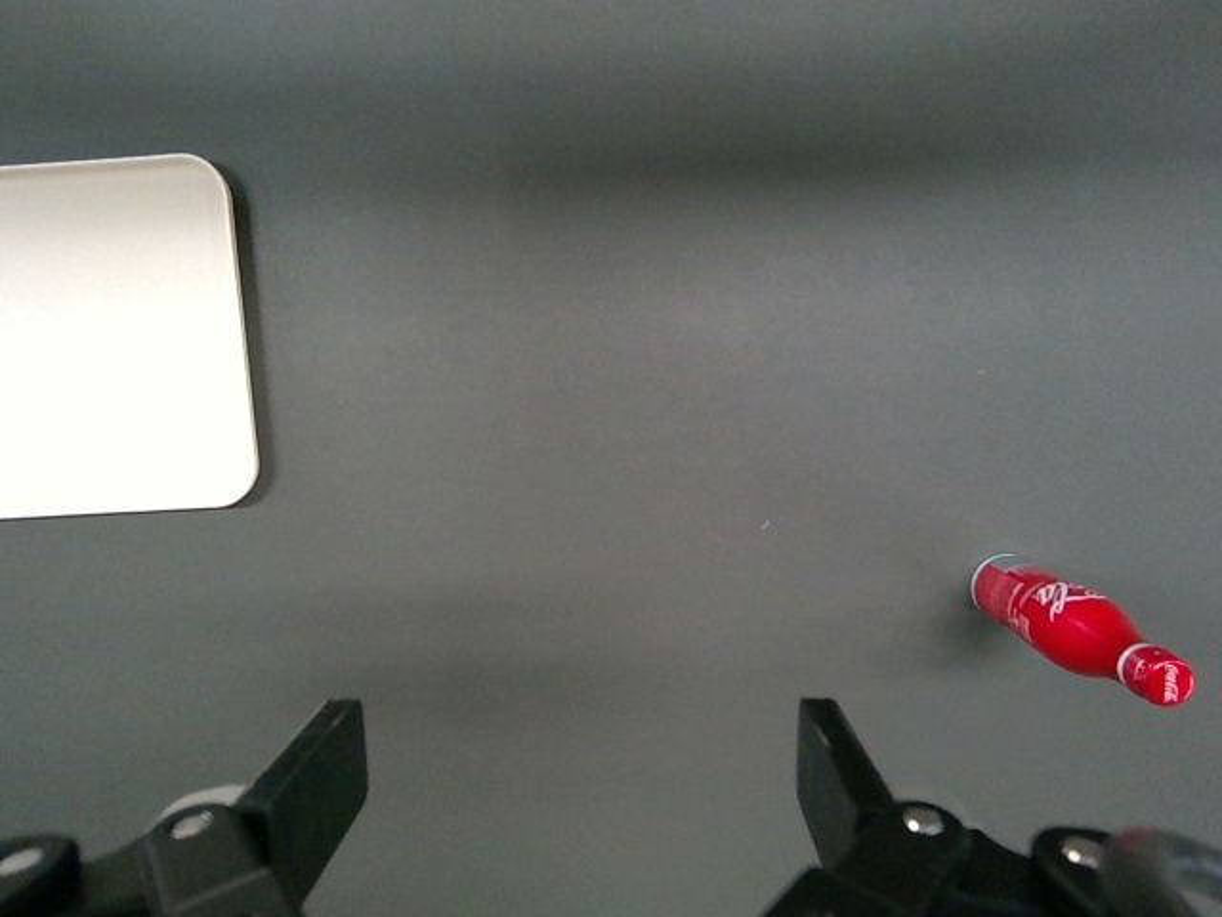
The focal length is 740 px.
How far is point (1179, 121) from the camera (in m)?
0.525
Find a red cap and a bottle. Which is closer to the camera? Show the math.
Red cap: at (1152, 669), depth ≈ 37.5 cm
Bottle: at (1079, 629), depth ≈ 42.7 cm
Depths: 37.5 < 42.7
Closer to the camera: red cap
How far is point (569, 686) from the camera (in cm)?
57.4
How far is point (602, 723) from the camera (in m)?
0.576
